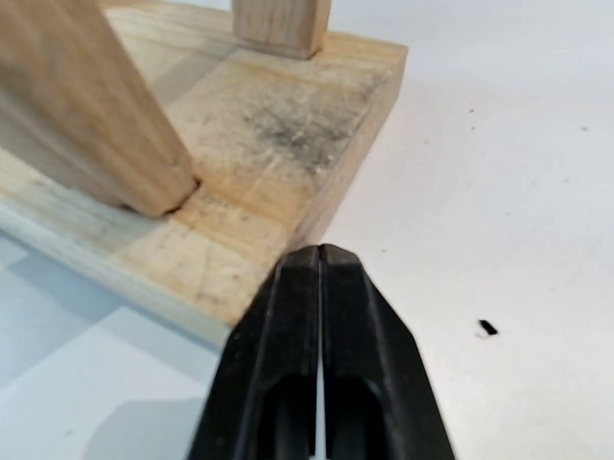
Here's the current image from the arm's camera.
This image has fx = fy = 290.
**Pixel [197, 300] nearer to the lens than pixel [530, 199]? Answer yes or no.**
yes

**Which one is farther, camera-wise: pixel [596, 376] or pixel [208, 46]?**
pixel [208, 46]

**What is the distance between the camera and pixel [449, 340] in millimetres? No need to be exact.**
97 millimetres

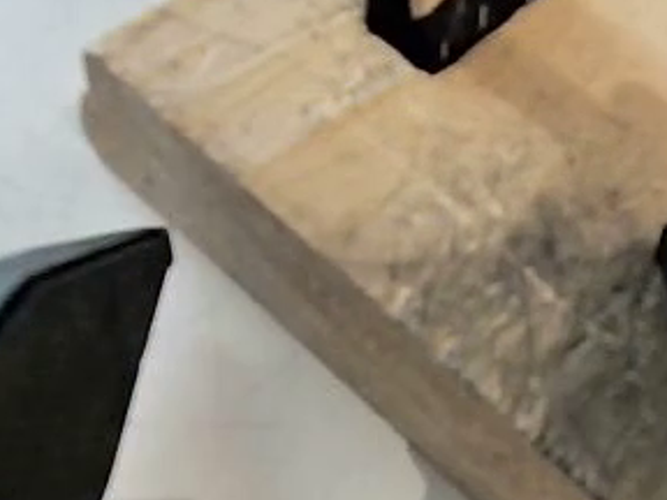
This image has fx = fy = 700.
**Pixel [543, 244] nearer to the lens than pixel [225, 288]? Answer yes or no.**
yes

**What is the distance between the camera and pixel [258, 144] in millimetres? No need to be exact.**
97 millimetres

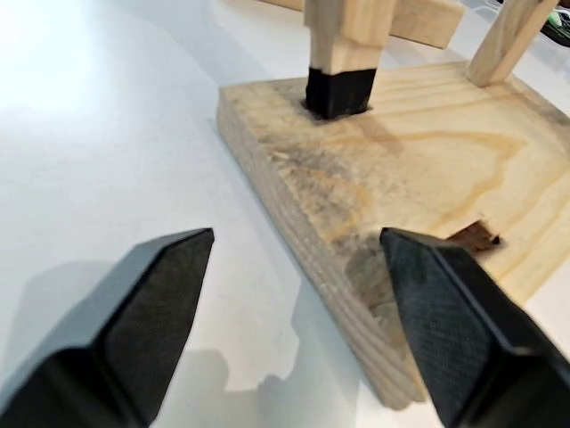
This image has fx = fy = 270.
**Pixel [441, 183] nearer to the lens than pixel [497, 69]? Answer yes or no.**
yes

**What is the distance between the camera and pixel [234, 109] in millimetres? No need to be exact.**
125 millimetres

